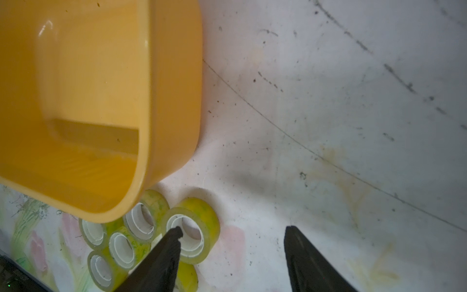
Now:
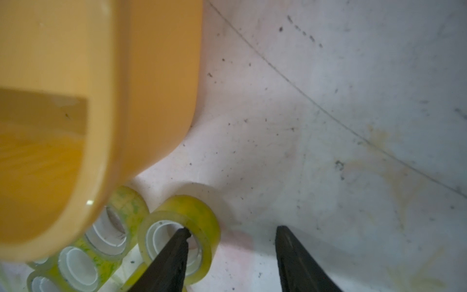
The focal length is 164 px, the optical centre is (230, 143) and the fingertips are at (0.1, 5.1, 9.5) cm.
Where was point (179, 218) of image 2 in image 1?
[188, 213]
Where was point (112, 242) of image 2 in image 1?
[144, 231]
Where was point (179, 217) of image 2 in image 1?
[188, 212]
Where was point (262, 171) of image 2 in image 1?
[247, 180]
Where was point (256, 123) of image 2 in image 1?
[241, 145]
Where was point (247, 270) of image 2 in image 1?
[241, 259]
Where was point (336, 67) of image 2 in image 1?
[294, 105]
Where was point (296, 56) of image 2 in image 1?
[266, 98]
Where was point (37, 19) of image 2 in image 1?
[104, 79]
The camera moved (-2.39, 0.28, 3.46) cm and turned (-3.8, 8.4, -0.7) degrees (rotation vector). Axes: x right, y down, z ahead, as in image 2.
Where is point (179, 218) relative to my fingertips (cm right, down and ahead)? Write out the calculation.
Same point in image 1: (188, 213)
Lens distortion: small
With the camera's turn undone = (188, 213) rotated by (3.8, -8.4, 0.7) degrees = (162, 203)
Parallax in x = 162 - 179 = -17 px
Pixels from centre = 162 - 230 = -68 px
Depth = (focal length * move right - pixels from centre * move ahead) / parallax = (164 * (-2.39) - (-68) * 3.46) / (-17) = (-391.96 - (-235.28)) / (-17) = -156.68 / (-17) = 9.2 cm
Right of the camera ≈ -2.9 cm
Down from the camera ≈ 3.9 cm
From the fingertips = (right, down, depth) - fingertips = (-2.9, 3.9, 9.2) - (0.1, 5.1, 9.5) = (-3.0, -1.2, -0.3) cm
Is that point where the fingertips would close? maybe
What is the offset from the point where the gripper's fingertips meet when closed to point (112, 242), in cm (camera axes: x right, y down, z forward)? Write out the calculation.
Same point in image 1: (144, 231)
Lens distortion: small, but non-square pixels can throw off triangulation
Estimated depth ≈ 11.5 cm
Right of the camera ≈ -8.3 cm
Down from the camera ≈ 6.5 cm
From the fingertips = (right, down, depth) - fingertips = (-8.3, 6.5, 11.5) - (0.1, 5.1, 9.5) = (-8.4, 1.4, 2.0) cm
Is that point where the fingertips would close? no
